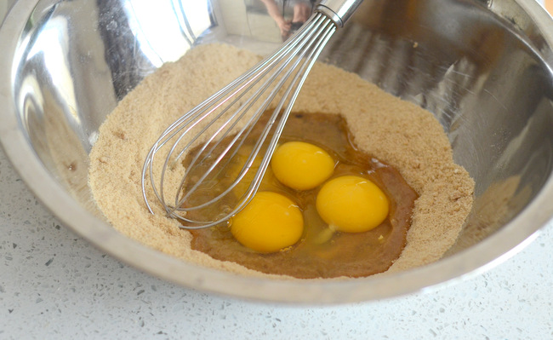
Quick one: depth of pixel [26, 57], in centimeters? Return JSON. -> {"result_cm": 39.9}
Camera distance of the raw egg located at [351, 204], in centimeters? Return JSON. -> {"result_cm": 41.7}
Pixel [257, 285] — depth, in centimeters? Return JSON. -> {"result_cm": 32.6}
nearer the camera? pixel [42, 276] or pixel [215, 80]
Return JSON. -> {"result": "pixel [42, 276]"}
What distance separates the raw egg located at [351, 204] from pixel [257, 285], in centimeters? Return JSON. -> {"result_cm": 10.9}
